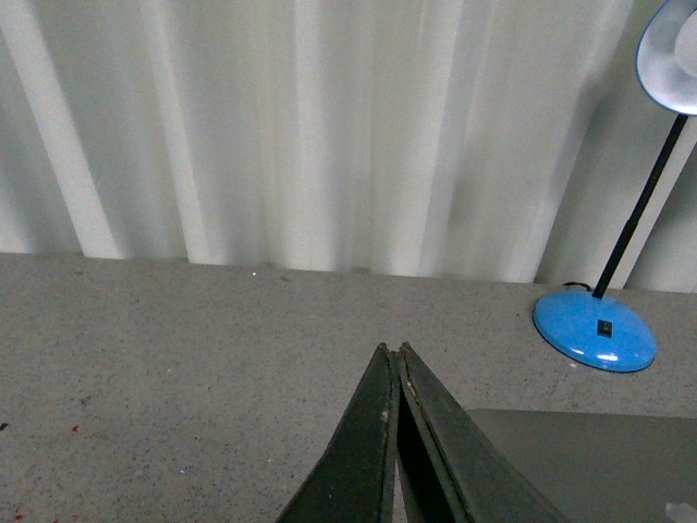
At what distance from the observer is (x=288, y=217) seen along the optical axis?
57.9 centimetres

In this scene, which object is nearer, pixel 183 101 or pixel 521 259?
pixel 183 101

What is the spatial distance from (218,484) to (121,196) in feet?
1.377

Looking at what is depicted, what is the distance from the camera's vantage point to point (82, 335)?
488 millimetres

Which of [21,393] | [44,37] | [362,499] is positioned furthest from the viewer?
[44,37]

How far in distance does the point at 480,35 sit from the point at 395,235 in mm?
255

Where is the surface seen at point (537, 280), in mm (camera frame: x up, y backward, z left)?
(-19, -652, -285)

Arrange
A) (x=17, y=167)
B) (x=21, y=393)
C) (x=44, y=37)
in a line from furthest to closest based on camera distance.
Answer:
(x=17, y=167)
(x=44, y=37)
(x=21, y=393)

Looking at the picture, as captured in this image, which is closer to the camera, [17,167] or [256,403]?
[256,403]

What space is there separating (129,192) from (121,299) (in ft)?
0.499

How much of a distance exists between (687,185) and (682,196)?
1.6 cm

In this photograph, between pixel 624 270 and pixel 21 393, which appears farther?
pixel 624 270

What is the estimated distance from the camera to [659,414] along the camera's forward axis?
0.438m

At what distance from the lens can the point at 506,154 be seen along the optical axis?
0.557 meters

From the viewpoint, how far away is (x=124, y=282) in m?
0.578

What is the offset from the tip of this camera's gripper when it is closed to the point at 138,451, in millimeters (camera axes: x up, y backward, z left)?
(-135, -267, 188)

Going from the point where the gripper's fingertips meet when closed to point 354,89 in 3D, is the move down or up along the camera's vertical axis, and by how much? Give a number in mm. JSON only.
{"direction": "up", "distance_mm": 229}

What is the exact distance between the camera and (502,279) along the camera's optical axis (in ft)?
2.073

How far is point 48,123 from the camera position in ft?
1.700

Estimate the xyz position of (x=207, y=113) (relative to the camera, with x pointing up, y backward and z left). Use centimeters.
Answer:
(18.4, -51.7, 16.8)

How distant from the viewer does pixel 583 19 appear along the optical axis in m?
0.445

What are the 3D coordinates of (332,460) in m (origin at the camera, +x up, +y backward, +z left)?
(-0.029, -0.064, 0.002)

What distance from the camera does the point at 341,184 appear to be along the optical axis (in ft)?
1.845

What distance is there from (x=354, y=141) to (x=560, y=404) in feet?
1.235

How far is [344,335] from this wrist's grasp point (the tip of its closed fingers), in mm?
412

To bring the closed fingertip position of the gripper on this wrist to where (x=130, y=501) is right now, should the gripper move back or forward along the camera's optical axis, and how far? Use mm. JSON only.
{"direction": "forward", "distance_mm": 230}

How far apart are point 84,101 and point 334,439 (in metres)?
0.589
